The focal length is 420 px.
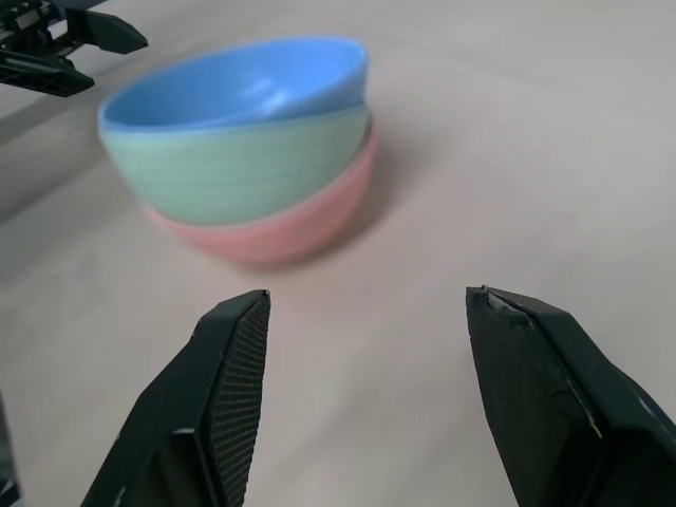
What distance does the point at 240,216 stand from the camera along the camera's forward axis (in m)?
0.188

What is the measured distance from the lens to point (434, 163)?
26.9 cm

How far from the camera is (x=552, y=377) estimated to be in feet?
0.206

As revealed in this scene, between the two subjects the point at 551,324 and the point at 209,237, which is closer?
the point at 551,324

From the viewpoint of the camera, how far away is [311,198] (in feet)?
0.631

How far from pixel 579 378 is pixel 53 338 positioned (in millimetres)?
272

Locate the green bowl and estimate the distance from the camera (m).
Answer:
(244, 163), 0.171 m

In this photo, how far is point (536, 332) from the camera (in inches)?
2.76

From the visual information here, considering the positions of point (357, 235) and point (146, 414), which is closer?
point (146, 414)

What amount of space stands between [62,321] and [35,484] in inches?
3.54

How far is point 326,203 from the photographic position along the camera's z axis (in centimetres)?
19.6

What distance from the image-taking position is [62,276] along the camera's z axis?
27.2 cm

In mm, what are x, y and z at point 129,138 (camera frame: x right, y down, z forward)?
(-84, -47, 171)

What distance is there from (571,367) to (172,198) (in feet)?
0.552

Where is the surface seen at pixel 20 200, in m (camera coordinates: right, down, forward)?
(-0.254, -0.043, 0.334)

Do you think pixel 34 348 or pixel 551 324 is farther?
pixel 34 348

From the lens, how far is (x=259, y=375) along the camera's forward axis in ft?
0.294
